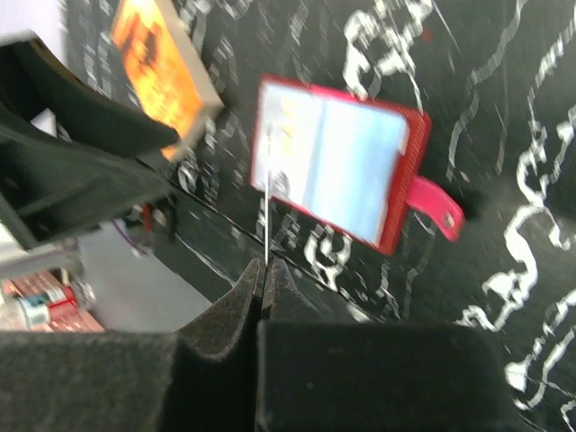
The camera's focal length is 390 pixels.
- The point at (461,41) or the point at (296,158): which one is nearer the camera?
= point at (461,41)
- When you look at this picture and think about how far things are from the camera, which would you say is nearer, the point at (307,229) or the point at (376,187)?
= point at (376,187)
- Need depth of the point at (350,220) from the camera. (Unit: centimetres) Number only.
= 30.3
